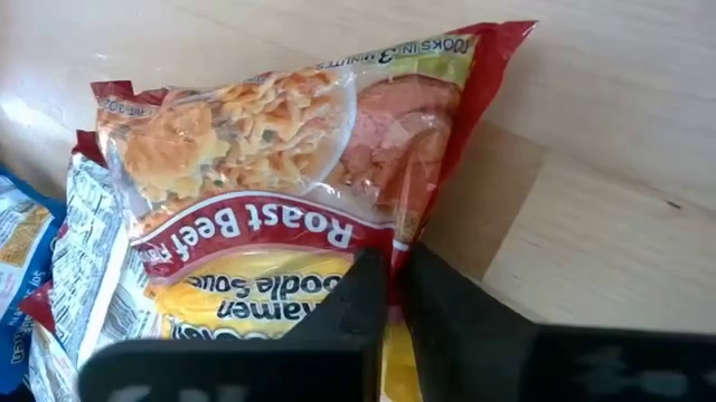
Prompt: depth of the spot at pixel 257,249
Response: It's 4.1 inches away.

Prompt: what is distance of the spot at pixel 653,192 to the camera
Response: The spot at pixel 653,192 sits about 3.3 inches away.

Prompt: If I'm looking through this camera, how far away is the spot at pixel 603,61?
Response: Roughly 3.3 inches from the viewpoint.

Prompt: How far away does the spot at pixel 200,107 sit from the point where this was shot?
Response: It's 4.2 inches away.

Prompt: How far does the camera sit from the spot at pixel 336,258?
Response: Looks like 3.9 inches.

Prompt: How far from the camera would you say the spot at pixel 561,132 is?
Response: 3.6 inches, roughly.

